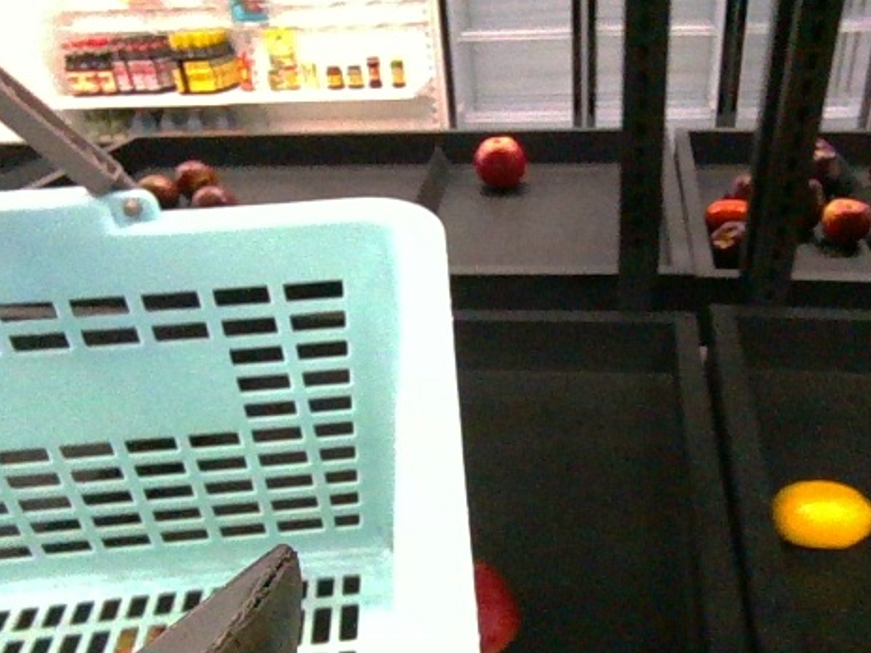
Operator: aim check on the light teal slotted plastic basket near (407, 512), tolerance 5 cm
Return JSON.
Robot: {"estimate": false}
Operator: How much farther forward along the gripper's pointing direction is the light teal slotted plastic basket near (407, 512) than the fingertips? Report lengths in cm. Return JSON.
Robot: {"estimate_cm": 9.0}
